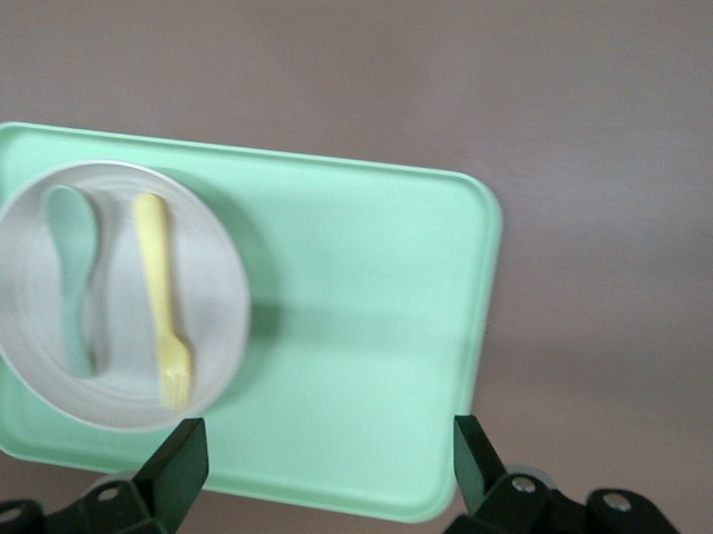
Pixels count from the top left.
Q: Please give distance of the tray near <358, 335> from the spot at <531, 330>.
A: The tray near <358, 335> and the spot at <531, 330> sit about 125 mm from each other.
Q: Looking at this photo, what's the depth of the spot at <193, 387>?
A: The spot at <193, 387> sits 326 mm from the camera.
